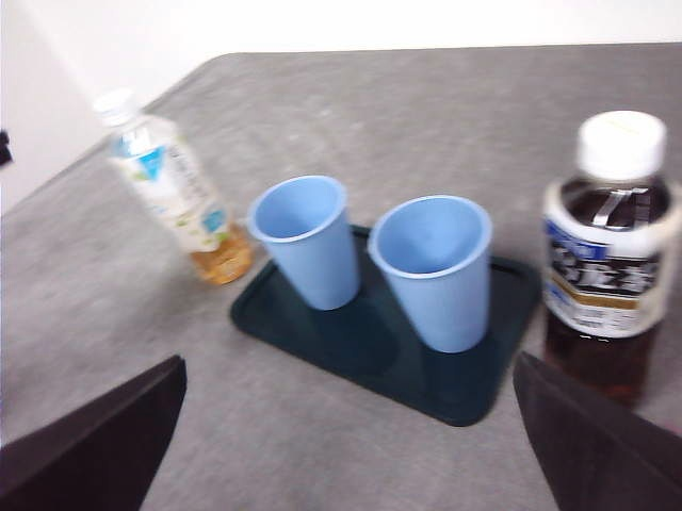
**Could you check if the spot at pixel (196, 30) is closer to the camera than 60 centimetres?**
no

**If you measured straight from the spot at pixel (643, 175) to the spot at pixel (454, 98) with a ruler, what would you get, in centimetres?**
46 centimetres

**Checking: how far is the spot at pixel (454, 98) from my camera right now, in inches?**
25 inches

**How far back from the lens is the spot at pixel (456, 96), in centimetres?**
64 centimetres

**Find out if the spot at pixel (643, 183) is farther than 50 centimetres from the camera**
no

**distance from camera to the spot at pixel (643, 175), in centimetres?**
21 centimetres

